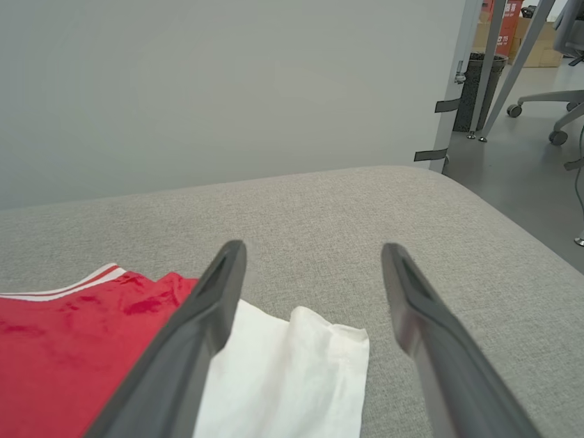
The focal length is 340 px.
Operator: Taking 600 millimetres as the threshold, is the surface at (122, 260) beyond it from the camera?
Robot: no
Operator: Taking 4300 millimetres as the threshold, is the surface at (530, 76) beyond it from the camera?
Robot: no
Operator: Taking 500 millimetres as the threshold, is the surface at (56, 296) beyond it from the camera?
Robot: no
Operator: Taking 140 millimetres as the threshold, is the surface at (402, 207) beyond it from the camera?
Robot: yes
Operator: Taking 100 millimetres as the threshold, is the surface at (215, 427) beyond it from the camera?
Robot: yes
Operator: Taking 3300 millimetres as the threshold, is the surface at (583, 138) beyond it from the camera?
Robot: no
